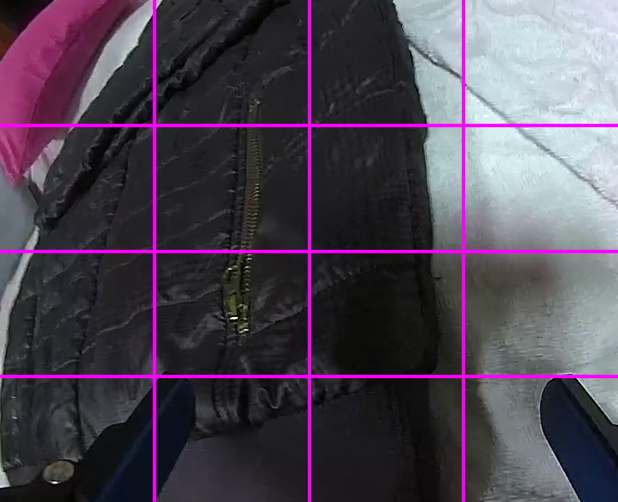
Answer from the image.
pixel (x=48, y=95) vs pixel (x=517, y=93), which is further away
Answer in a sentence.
Pixel (x=48, y=95) is the more distant one.
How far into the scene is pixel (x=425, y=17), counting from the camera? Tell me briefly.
Close to 22.0 cm.
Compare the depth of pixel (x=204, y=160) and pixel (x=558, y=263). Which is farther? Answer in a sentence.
That would be pixel (x=204, y=160).
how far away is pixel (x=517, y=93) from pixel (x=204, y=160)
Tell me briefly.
About 17.1 cm, straight-line.
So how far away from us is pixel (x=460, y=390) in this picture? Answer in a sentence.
I'd estimate 13.2 cm.
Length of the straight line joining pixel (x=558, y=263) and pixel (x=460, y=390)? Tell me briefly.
roughly 5.1 cm
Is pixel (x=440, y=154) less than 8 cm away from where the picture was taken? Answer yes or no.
no
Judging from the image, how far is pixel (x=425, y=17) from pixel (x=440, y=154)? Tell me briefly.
10.0 cm or so.
